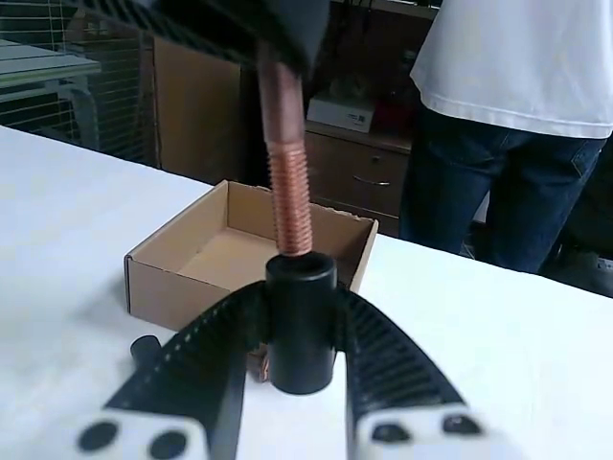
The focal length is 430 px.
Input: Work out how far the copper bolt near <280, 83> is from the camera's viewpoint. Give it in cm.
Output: approximately 10.6 cm
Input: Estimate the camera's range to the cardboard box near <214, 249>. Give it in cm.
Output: approximately 40.0 cm
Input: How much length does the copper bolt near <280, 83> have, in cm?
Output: approximately 5.0 cm
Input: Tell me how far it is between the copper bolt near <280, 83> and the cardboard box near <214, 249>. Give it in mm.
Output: approximately 311 mm
